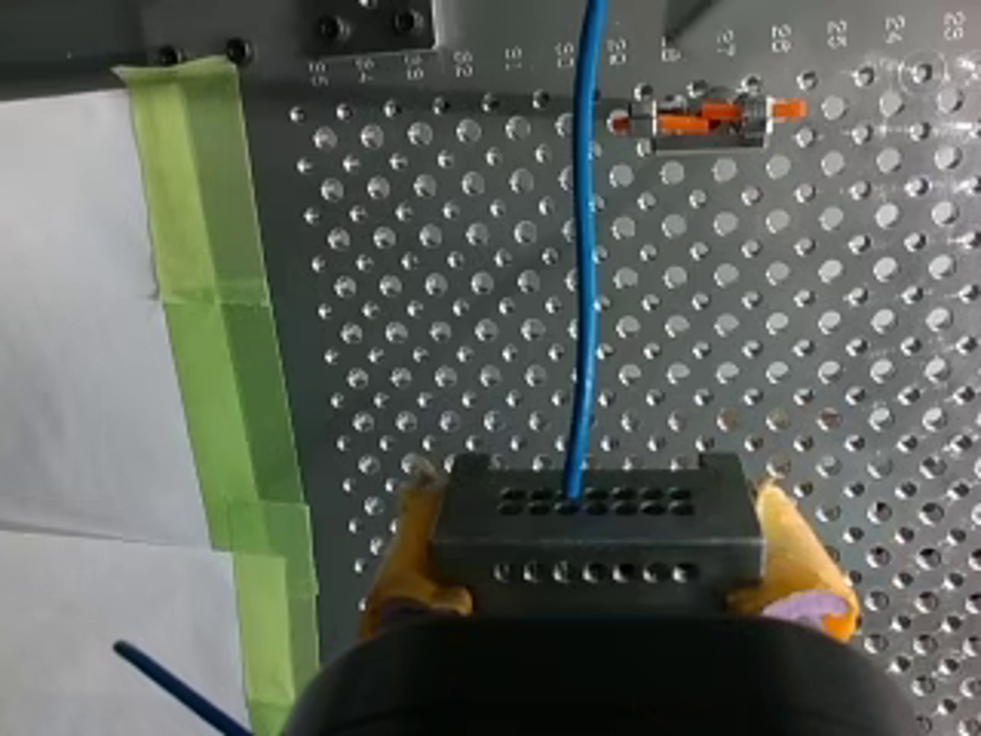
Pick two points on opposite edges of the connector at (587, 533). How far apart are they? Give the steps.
True size ≈ 4.0 cm
Endpoints: (433, 533), (758, 533)
Apparent size = 758 - 433 = 325 px
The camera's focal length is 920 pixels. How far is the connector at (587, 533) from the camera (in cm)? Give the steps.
Distance from the camera = focal length × true size / apparent size = 920 × 4.0 / 325 = 11.3 cm
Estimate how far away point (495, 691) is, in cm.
7.8
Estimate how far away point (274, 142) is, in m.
0.379
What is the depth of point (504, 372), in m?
0.390
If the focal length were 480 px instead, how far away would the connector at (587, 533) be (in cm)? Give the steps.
Distance from the camera = focal length × true size / apparent size = 480 × 4.0 / 325 = 5.9 cm
